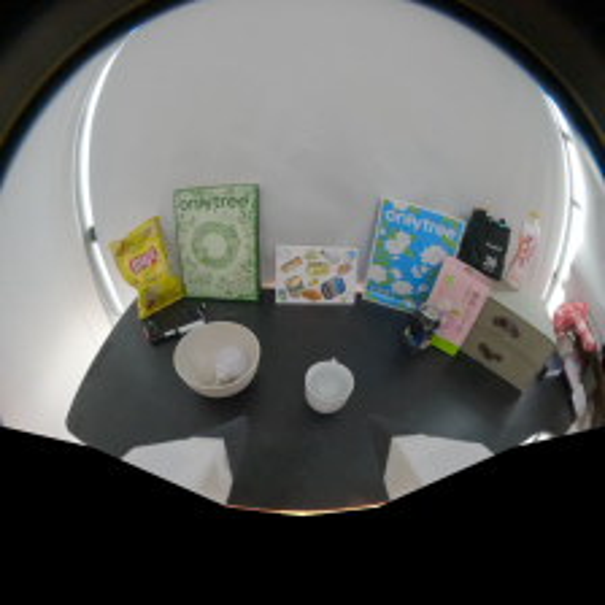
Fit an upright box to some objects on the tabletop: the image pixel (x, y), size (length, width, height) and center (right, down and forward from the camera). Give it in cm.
- white cup: [328, 384]; [8.0, 7.4, 7.0]; [4.1, 14.6, 35.8] cm
- white bowl: [193, 357]; [15.8, 14.2, 6.7]; [-14.2, 11.3, 38.9] cm

